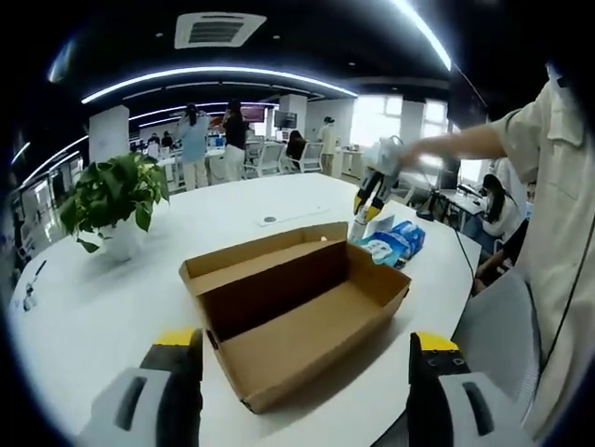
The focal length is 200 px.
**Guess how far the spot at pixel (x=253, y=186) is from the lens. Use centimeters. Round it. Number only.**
97

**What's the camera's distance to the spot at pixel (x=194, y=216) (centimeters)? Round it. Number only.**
63

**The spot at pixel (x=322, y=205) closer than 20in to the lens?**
No

